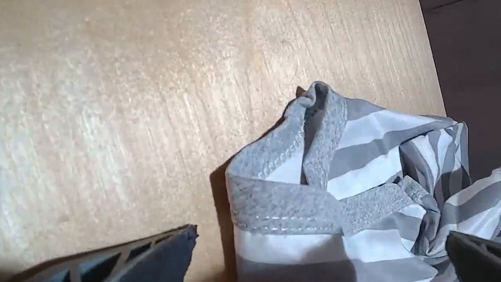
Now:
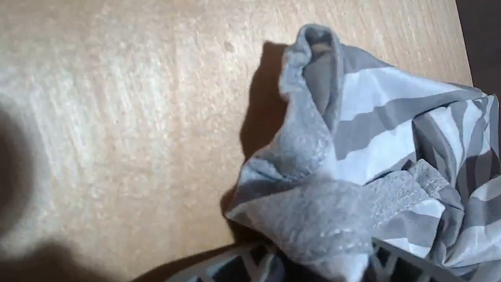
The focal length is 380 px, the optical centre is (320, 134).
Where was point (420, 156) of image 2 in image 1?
[405, 173]
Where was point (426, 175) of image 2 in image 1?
[411, 187]
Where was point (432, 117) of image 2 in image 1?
[414, 143]
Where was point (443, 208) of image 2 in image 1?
[424, 211]
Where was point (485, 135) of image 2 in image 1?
[456, 156]
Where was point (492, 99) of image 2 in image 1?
[461, 126]
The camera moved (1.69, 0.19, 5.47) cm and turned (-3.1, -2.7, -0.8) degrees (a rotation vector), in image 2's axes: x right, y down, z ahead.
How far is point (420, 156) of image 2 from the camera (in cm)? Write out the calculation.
In image 1: (405, 173)
Lens distortion: small
With the camera's turn undone = (405, 173) rotated by (3.1, 2.7, 0.8) degrees = (423, 154)
Disparity in x = 423 - 420 = 3 px, too small to triangulate
Depth: about 18.3 cm
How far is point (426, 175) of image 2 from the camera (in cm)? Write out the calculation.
In image 1: (411, 187)
Lens distortion: small
With the camera's turn undone = (411, 187) rotated by (3.1, 2.7, 0.8) degrees = (429, 168)
Disparity in y = 168 - 175 = -7 px, too small to triangulate
Depth: about 16.8 cm
